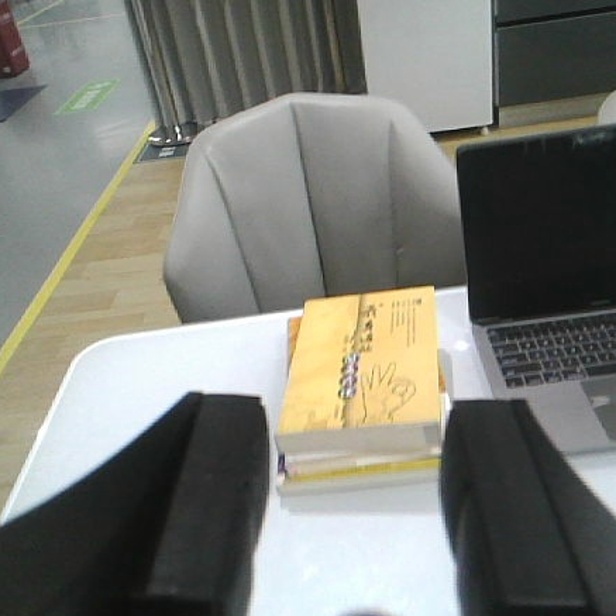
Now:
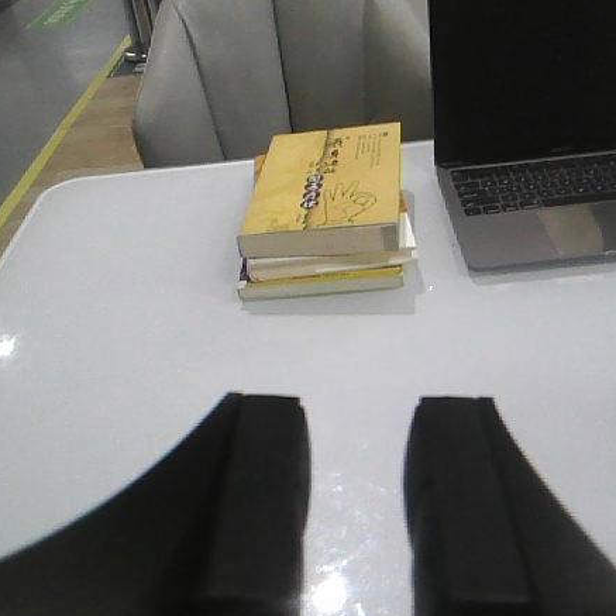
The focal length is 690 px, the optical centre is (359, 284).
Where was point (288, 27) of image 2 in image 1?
[314, 162]
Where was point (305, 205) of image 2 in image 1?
[342, 394]
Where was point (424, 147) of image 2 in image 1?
[458, 295]
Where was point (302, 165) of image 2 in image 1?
[337, 340]
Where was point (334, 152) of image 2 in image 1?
[369, 324]
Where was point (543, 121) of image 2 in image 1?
[579, 277]
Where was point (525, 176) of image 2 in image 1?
[564, 337]
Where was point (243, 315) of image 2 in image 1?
[283, 513]
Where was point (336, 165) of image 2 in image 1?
[371, 341]
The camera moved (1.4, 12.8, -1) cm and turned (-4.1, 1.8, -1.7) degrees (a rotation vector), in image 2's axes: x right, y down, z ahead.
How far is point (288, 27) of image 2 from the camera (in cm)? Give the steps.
In image 1: (314, 162)
Lens distortion: small
With the camera's turn undone = (314, 162) rotated by (4.1, -1.8, 1.7) degrees = (296, 108)
Parallax in y = 108 - 27 = 81 px
Pixels from centre = 108 - 284 = -176 px
Depth = (focal length * move down - pixels from centre * move ahead) / parallax = (690 * 12.8 - (-176) * (-1)) / 81 = (8832 - 176) / 81 = 8656 / 81 = 106.9 cm
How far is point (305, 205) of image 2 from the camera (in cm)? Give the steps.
In image 1: (342, 394)
Lens distortion: small
With the camera's turn undone = (342, 394) rotated by (4.1, -1.8, 1.7) degrees = (318, 343)
Parallax in y = 343 - 205 = 138 px
Pixels from centre = 343 - 284 = 59 px
Depth = (focal length * move down - pixels from centre * move ahead) / parallax = (690 * 12.8 - 59 * (-1)) / 138 = (8832 - (-59)) / 138 = 8891 / 138 = 64.4 cm
